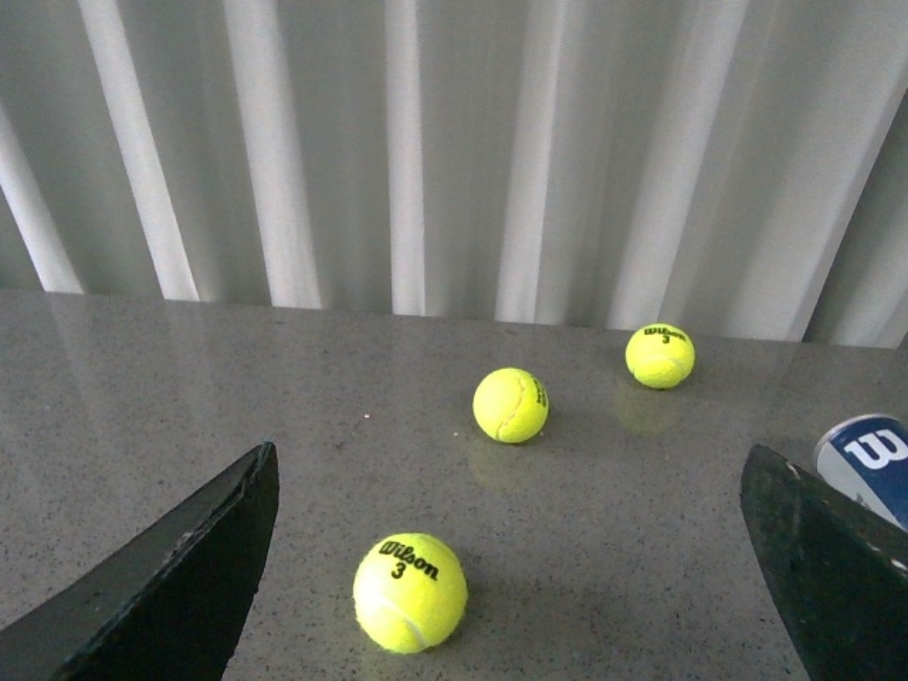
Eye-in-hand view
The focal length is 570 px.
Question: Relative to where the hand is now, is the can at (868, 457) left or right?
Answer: right

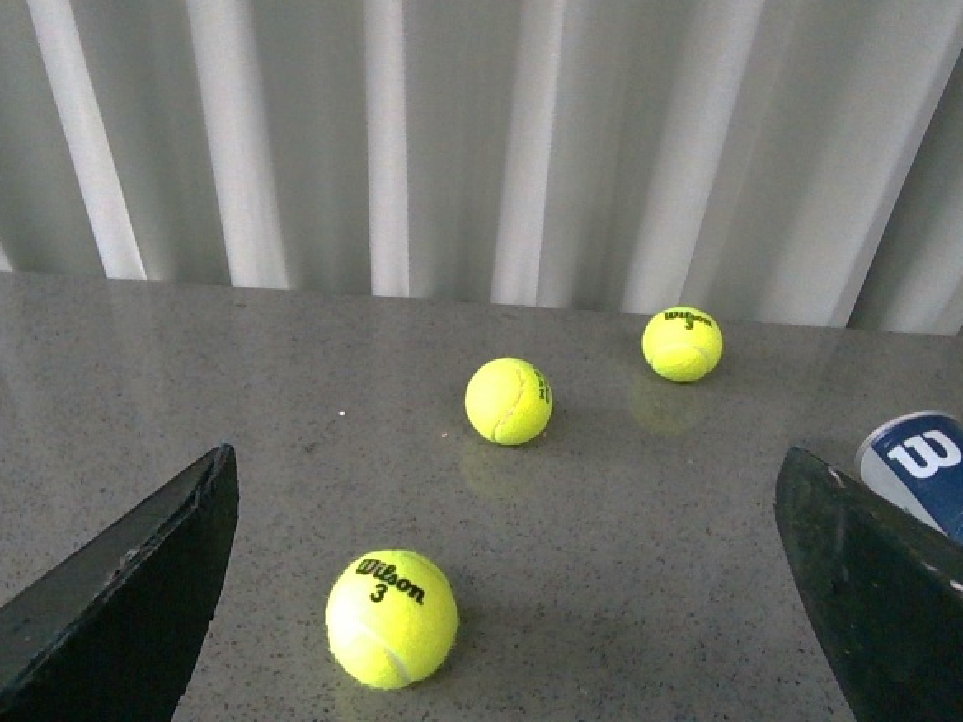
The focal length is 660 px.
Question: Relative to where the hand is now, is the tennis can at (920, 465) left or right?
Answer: right

